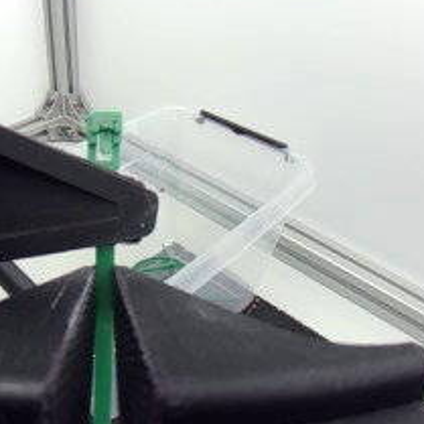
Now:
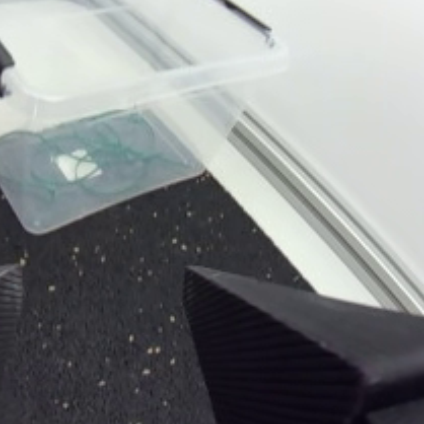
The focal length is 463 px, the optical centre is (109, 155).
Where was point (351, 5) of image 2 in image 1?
[358, 82]
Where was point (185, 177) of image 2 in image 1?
[237, 310]
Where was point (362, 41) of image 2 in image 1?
[377, 117]
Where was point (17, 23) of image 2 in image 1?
hidden
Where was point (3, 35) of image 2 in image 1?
hidden
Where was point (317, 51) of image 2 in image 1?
[334, 138]
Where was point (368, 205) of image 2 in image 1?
[420, 273]
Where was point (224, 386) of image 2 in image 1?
on the gripper
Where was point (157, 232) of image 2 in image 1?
hidden
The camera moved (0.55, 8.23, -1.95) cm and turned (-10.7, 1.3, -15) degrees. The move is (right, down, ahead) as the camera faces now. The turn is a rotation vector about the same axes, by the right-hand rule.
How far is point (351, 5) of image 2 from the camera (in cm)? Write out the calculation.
Match in image 1: (358, 82)
Lens distortion: too large to triangulate
Estimated depth ≈ 45.4 cm
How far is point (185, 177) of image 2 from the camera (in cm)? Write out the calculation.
Match in image 1: (237, 310)
Lens distortion: too large to triangulate
Estimated depth ≈ 51.5 cm
